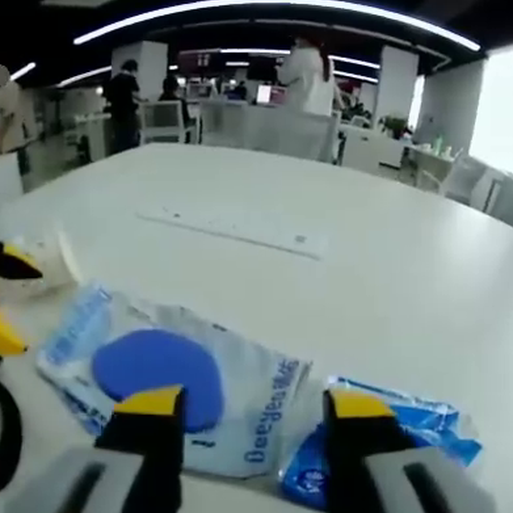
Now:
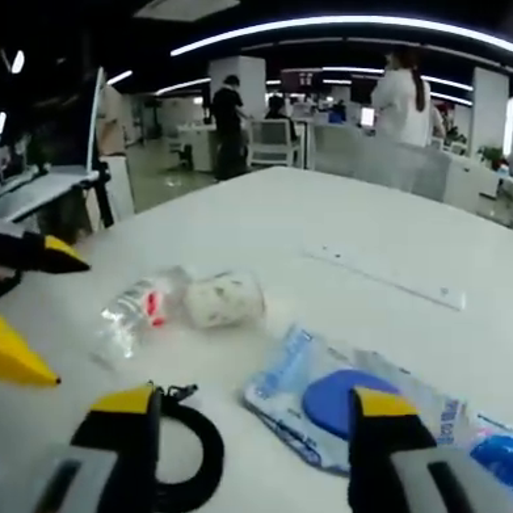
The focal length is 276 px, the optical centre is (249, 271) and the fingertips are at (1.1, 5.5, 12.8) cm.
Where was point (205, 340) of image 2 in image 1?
[23, 309]
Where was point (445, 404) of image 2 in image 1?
[279, 367]
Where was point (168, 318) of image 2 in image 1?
out of view
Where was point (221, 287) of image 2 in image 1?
[28, 251]
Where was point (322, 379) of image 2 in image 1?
[114, 342]
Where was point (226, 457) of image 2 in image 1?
[23, 432]
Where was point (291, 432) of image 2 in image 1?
[78, 402]
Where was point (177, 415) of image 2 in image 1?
out of view
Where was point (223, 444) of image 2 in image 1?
[20, 417]
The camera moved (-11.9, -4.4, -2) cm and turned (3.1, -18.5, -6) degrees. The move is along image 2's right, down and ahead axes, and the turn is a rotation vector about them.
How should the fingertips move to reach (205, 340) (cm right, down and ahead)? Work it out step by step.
Same point in image 1: (23, 309)
Lens distortion: too large to triangulate
Estimated depth ≈ 31.6 cm
Right of the camera ≈ -5.2 cm
Down from the camera ≈ 8.2 cm
From the fingertips = (right, down, depth) − fingertips = (-5.2, 8.2, 31.6) − (1.1, 5.5, 12.8) = (-6.3, 2.7, 18.8) cm
Between the fingers? no
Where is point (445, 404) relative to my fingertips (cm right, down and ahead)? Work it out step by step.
Same point in image 1: (279, 367)
Lens distortion: too large to triangulate
Estimated depth ≈ 20.1 cm
Right of the camera ≈ 19.8 cm
Down from the camera ≈ 13.5 cm
From the fingertips = (right, down, depth) − fingertips = (19.8, 13.5, 20.1) − (1.1, 5.5, 12.8) = (18.7, 8.0, 7.3) cm
Between the fingers? no
